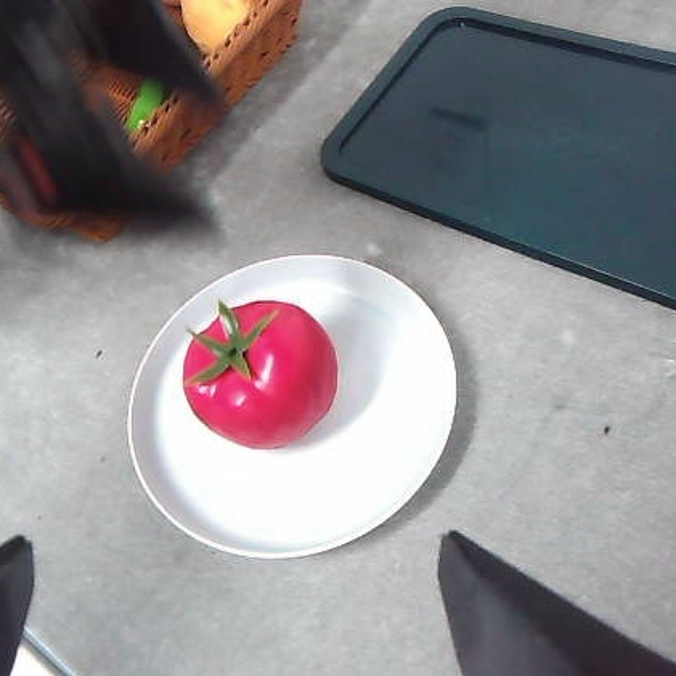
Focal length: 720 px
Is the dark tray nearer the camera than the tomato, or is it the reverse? tomato
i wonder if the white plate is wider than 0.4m Nope.
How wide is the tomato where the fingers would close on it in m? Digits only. 0.078
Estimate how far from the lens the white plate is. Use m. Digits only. 0.382
